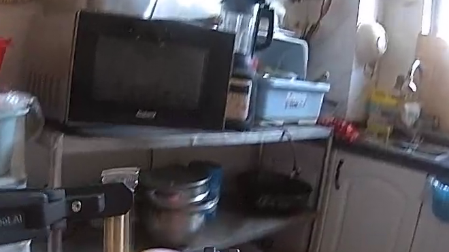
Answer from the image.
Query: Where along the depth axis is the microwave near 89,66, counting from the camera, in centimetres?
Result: 88.5 centimetres from the camera.
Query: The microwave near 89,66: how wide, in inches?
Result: 9.8 inches
